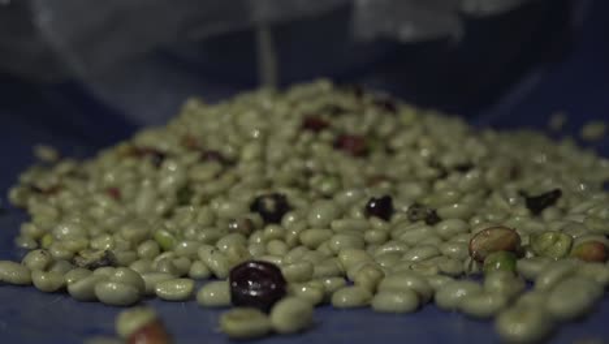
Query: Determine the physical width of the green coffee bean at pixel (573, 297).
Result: 0.3 inches
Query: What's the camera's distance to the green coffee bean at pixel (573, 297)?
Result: 10.7 inches
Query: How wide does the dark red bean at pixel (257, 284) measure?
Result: 0.5 inches
